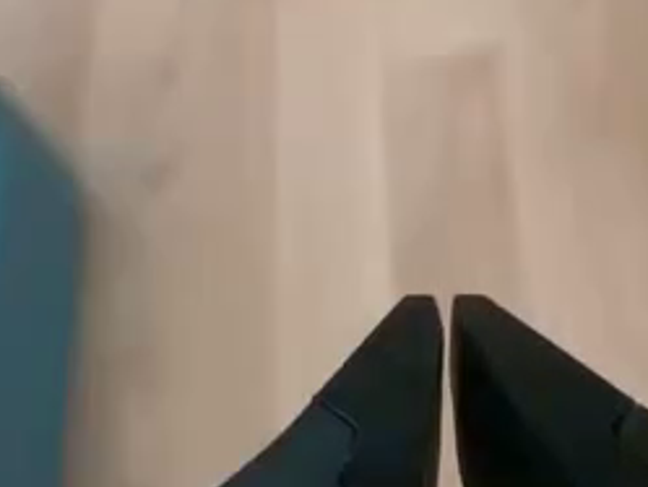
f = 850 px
Measured in 3D, the distance from the spot at [63, 407] to the spot at [144, 235] is three inches.
Seen from the camera, the spot at [303, 105] lies at a depth of fourteen inches.
The direct distance between the spot at [201, 311] and the spot at [303, 105] works out to four inches.
The depth of the spot at [144, 235] is fourteen inches.
The spot at [350, 306] sits twelve inches from the camera.
The spot at [373, 35] lies at roughly fourteen inches from the camera.
The segment joining the spot at [27, 470] and the spot at [373, 35] has a length of eight inches.
